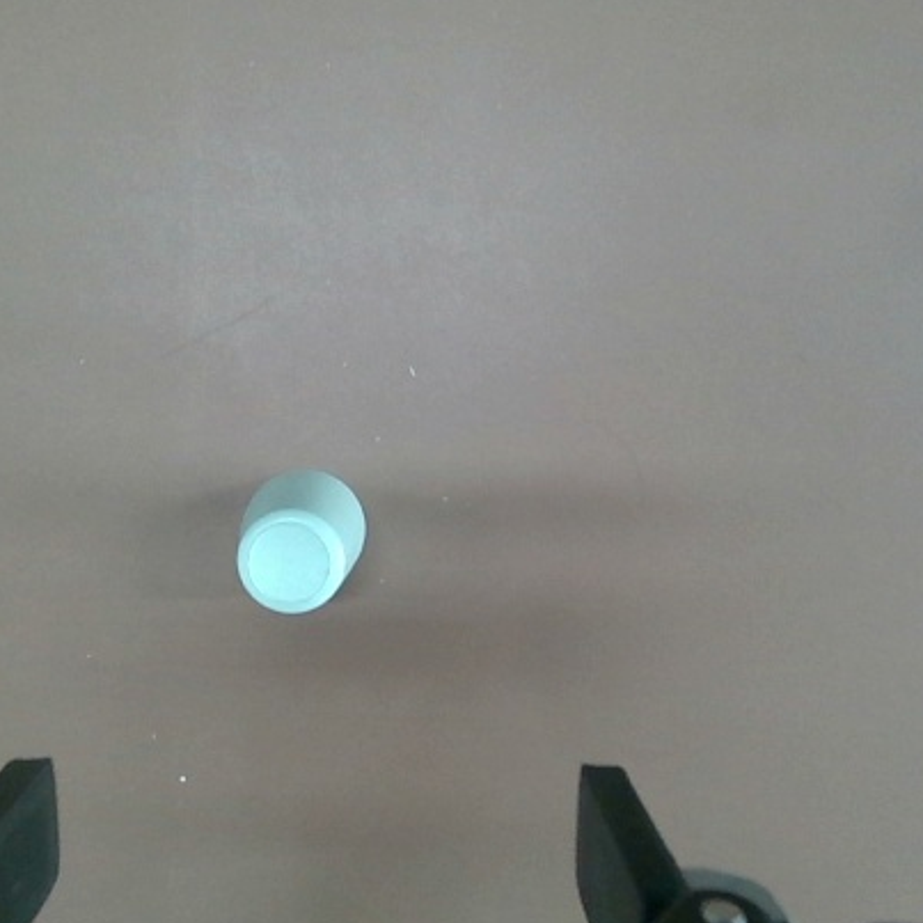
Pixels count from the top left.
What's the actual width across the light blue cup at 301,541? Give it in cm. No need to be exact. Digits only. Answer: 6
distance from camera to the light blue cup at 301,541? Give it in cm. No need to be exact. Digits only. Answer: 45
